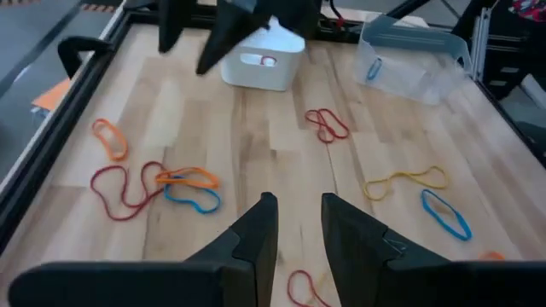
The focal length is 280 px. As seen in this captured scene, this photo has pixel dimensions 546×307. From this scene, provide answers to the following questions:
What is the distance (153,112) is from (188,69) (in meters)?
0.119

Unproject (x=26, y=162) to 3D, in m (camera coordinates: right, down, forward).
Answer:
(-0.286, 0.007, 0.314)

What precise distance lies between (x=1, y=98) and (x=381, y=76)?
6.310 ft

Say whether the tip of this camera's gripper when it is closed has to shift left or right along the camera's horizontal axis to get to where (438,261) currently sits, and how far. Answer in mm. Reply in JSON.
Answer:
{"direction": "right", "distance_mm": 24}

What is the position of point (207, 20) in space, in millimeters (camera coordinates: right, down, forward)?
(-141, -282, 572)

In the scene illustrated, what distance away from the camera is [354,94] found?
0.507 metres

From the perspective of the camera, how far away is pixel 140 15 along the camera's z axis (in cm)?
55.4

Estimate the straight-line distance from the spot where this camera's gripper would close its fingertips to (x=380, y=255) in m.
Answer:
0.051

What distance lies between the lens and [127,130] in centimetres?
38.6

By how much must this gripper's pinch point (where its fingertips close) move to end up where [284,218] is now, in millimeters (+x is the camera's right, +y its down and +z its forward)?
(1, 56, 224)

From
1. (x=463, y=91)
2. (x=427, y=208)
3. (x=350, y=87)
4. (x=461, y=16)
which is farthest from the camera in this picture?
(x=461, y=16)

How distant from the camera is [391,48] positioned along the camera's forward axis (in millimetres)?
630

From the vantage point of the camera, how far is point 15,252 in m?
0.272

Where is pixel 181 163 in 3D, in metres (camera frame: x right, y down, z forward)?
(-0.124, 0.009, 0.364)

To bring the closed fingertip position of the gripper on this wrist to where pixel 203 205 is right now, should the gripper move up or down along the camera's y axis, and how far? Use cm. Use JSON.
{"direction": "down", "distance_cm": 4.0}

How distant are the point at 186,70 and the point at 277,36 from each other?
172mm

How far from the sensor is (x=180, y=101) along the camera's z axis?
437mm

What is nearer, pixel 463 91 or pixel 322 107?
pixel 322 107

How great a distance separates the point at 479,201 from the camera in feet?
1.271

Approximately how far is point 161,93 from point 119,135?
0.334 feet

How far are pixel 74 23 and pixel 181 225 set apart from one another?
2.412 m

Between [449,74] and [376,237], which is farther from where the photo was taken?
[449,74]

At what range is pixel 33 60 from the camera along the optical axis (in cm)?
169.2

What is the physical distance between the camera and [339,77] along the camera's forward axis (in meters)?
0.534

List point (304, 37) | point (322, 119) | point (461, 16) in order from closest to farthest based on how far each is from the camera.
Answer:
1. point (304, 37)
2. point (322, 119)
3. point (461, 16)

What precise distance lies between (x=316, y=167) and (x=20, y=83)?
6.426 feet

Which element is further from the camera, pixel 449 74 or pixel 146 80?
pixel 449 74
